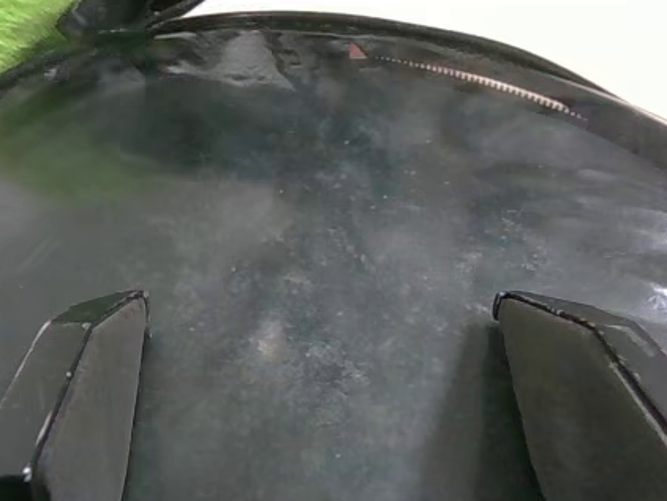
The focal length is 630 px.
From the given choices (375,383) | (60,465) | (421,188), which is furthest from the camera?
(421,188)

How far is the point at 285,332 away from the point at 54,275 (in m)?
0.046

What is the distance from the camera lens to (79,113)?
0.479ft

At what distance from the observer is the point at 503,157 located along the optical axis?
0.147 meters

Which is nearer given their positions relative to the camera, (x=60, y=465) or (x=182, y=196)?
(x=60, y=465)

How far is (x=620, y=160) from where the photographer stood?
0.484 feet

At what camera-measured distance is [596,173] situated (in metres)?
0.145

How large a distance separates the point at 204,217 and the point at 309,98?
48mm

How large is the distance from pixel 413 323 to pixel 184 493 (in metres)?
0.049

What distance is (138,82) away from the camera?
0.506 feet

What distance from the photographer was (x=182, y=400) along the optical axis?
10.0cm

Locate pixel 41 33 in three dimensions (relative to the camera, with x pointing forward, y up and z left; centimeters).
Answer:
(14.8, 5.4, 7.2)

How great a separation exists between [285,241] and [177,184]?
0.094 ft

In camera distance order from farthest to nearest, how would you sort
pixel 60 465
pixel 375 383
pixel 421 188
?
1. pixel 421 188
2. pixel 375 383
3. pixel 60 465

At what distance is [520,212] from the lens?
5.34 inches

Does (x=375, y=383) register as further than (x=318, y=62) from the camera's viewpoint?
No

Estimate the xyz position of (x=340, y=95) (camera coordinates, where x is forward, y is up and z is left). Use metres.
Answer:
(0.160, 0.039, -0.002)

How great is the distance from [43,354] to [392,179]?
0.089 meters

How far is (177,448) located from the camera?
9.5 centimetres

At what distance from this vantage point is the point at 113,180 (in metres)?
0.133

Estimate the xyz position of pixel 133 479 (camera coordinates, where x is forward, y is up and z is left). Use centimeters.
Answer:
(9.0, -3.5, 3.0)

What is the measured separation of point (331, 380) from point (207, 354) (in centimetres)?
2.2

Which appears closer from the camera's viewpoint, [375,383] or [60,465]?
[60,465]
